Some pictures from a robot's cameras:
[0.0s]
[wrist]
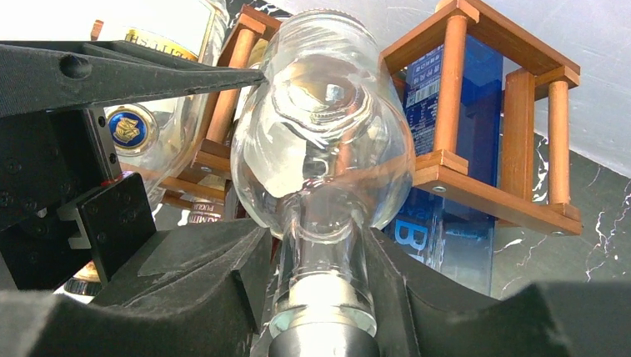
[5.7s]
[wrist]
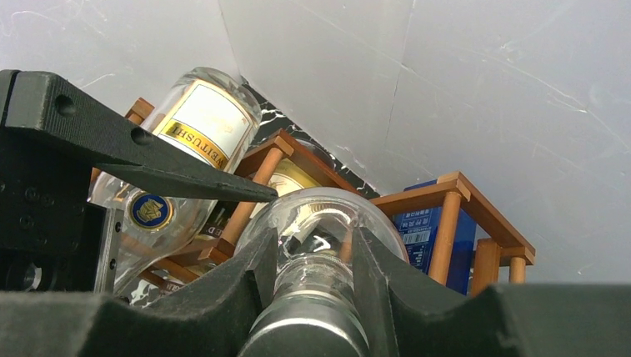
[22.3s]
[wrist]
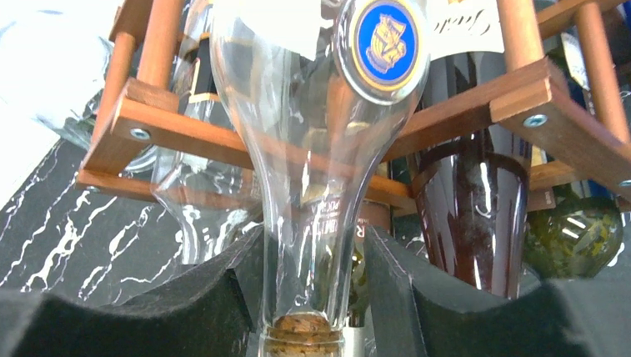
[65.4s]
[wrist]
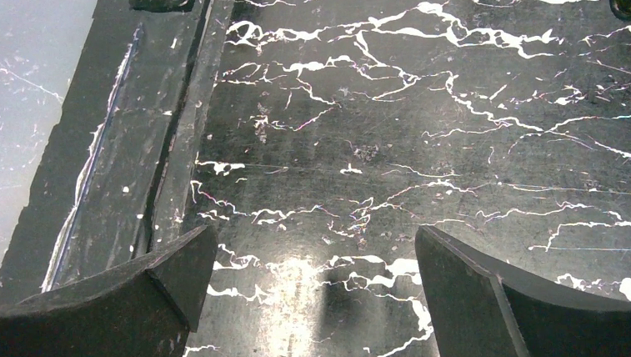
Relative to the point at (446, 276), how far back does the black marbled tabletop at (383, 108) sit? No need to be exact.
approx. 0.18 m
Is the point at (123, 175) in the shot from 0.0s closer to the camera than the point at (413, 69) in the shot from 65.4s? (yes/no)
yes
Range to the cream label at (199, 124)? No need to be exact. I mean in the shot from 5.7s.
approx. 0.30 m
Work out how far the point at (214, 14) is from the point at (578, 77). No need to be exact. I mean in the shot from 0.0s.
approx. 0.28 m
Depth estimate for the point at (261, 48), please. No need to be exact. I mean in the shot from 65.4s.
approx. 0.33 m
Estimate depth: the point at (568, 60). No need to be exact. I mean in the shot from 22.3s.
approx. 0.25 m
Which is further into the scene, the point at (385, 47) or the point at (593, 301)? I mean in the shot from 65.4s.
the point at (385, 47)
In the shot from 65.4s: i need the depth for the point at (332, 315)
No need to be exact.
approx. 0.25 m
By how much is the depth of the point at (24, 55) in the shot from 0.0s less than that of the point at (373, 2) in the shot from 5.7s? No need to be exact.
0.25 m
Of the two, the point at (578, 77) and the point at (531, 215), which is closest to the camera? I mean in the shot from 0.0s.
the point at (531, 215)
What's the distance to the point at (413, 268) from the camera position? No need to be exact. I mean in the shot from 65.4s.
approx. 0.25 m
